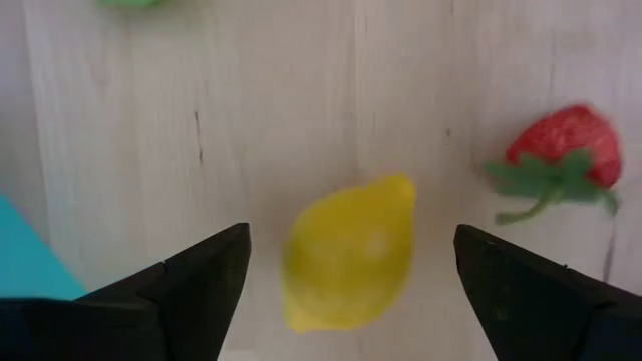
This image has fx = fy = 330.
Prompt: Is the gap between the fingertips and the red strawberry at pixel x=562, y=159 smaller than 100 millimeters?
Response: Yes.

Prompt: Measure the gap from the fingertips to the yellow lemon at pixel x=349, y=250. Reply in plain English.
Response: The separation between the fingertips and the yellow lemon at pixel x=349, y=250 measures 0.013 meters.

